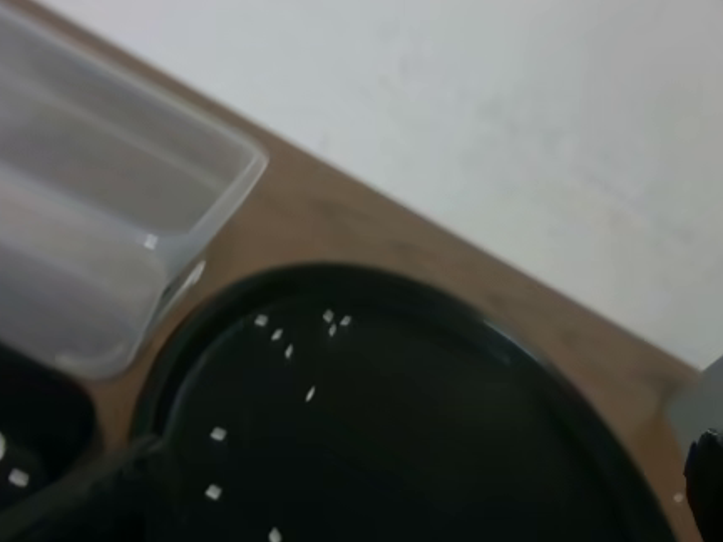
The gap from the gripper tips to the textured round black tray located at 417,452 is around 25.8 cm.
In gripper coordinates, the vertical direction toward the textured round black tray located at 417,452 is down.
